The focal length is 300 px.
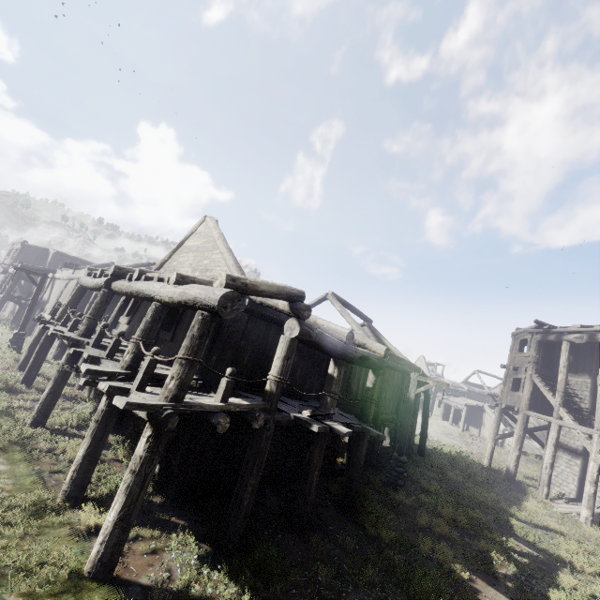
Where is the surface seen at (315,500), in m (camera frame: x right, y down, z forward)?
(0.49, 6.35, 9.52)

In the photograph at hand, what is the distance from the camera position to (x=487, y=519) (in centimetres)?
1143

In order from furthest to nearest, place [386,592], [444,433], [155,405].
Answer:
[444,433] > [386,592] > [155,405]

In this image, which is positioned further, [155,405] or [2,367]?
[2,367]

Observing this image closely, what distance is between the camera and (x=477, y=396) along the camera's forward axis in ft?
148

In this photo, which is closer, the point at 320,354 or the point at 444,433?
the point at 320,354

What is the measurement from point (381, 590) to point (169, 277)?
8630 mm

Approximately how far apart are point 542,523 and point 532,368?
1010 centimetres

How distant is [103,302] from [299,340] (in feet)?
23.6

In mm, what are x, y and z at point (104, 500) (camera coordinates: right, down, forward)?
(-4324, 4428, 6637)

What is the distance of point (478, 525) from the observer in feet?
36.0

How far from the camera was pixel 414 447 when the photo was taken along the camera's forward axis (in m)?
21.5

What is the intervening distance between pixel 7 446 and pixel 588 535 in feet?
70.8

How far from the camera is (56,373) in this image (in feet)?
31.2

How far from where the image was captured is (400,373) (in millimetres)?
16828

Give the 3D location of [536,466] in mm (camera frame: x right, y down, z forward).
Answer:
(17643, 12402, 22359)

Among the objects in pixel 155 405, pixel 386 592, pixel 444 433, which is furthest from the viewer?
pixel 444 433

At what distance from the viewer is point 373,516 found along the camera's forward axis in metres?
8.84

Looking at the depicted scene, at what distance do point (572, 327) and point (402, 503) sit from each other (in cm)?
1541

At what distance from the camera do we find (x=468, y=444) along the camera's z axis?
28.5m

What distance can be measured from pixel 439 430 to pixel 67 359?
33455 millimetres

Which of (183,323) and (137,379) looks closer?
(137,379)

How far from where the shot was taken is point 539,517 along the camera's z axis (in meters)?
13.7
